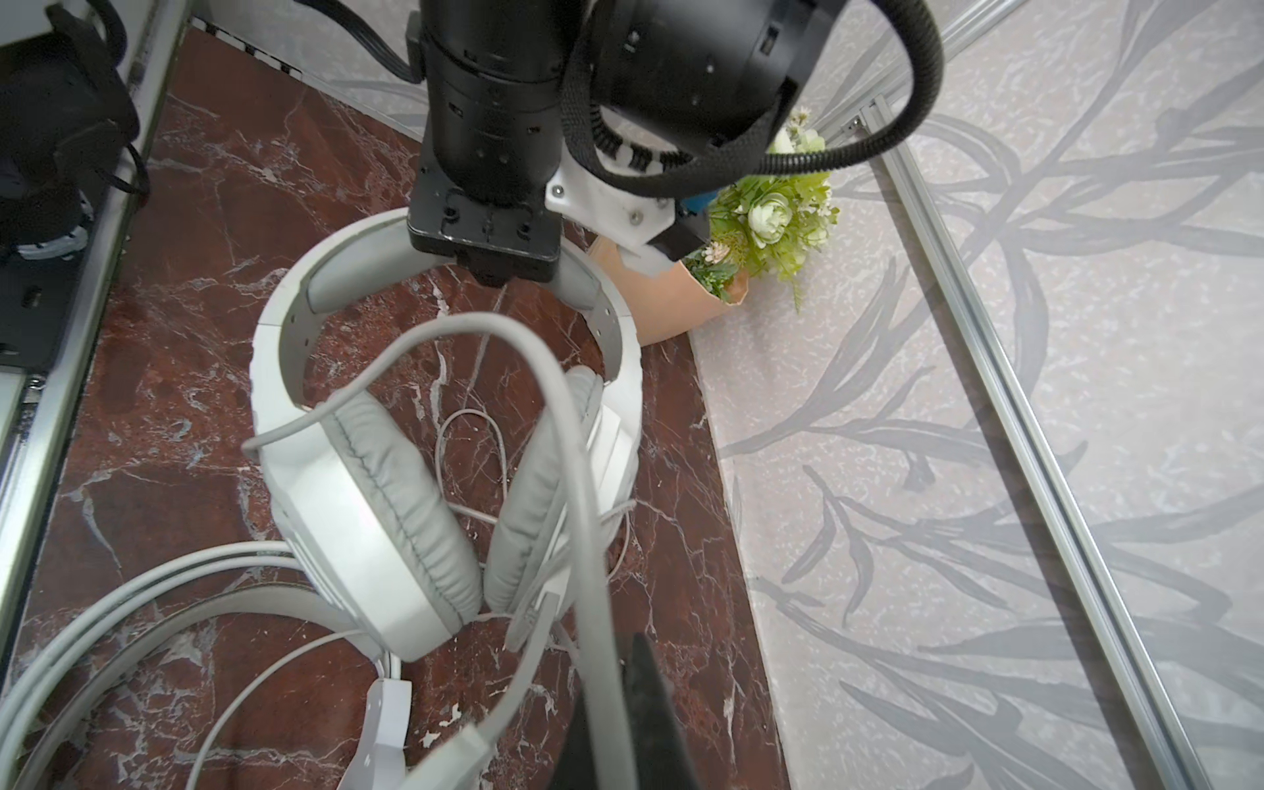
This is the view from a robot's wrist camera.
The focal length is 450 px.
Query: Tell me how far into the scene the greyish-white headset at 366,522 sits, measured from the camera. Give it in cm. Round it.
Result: 16
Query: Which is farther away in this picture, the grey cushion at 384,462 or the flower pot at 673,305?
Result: flower pot
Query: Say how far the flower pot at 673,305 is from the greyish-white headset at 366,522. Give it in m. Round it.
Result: 0.45
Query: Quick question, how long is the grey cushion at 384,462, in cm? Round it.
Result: 10
